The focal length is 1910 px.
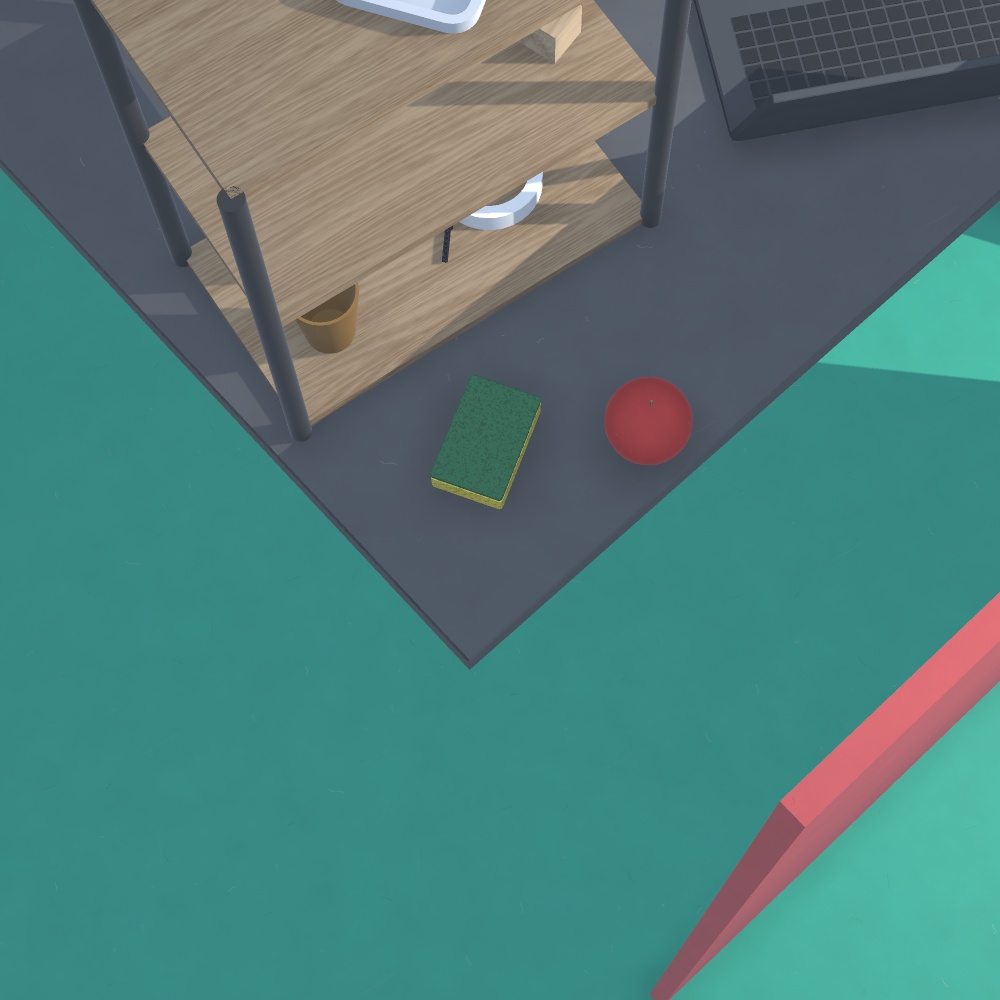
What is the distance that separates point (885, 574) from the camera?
2389 mm

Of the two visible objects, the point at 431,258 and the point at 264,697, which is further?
the point at 264,697

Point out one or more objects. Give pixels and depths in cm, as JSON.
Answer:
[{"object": "sponge", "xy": [486, 441], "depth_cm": 171.5}]

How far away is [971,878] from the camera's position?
2.262 metres

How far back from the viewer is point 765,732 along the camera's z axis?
2324 mm

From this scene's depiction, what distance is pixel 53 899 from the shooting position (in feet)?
7.439

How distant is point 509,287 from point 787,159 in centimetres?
30.2

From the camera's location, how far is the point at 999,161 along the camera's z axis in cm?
183.6

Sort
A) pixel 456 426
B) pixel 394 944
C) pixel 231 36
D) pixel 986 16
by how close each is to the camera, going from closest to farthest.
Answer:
pixel 231 36, pixel 456 426, pixel 986 16, pixel 394 944

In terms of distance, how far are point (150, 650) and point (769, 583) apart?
774mm

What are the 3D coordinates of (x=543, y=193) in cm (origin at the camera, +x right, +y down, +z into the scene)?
(4.1, -29.2, 181.8)

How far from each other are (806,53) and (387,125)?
48.9 centimetres

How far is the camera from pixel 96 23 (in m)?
1.429

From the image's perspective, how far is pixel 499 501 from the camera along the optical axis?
5.590 ft

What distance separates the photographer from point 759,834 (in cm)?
117.9

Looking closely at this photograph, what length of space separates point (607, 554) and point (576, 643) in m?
0.122

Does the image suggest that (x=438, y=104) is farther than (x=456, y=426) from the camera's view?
No

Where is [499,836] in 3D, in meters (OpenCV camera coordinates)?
(-0.001, 0.403, 2.286)
